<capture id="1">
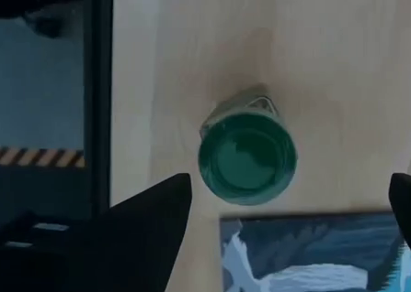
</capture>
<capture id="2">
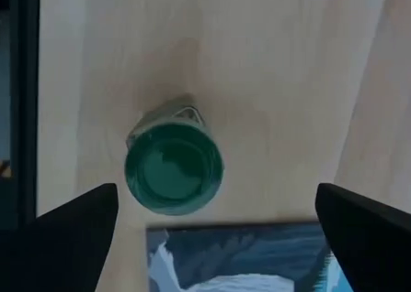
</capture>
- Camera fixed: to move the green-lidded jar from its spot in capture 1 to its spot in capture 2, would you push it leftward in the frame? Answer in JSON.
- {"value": "yes"}
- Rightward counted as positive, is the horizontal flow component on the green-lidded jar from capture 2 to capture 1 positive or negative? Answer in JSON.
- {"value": "positive"}
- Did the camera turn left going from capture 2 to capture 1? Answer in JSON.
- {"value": "yes"}
